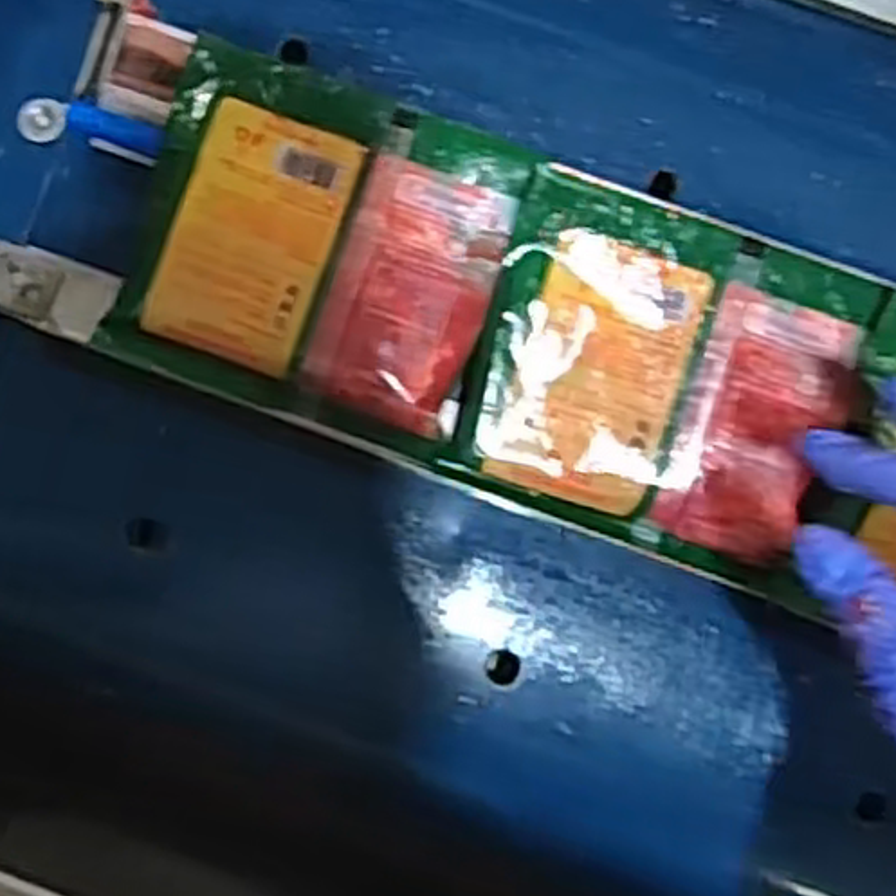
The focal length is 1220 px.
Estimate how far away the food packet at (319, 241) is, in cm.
48.8
